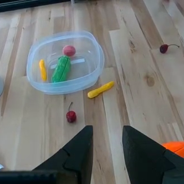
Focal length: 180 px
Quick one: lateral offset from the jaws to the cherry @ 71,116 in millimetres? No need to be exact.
Left: 57 millimeters.
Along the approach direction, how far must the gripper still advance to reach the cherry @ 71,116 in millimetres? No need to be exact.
Approx. 239 millimeters.
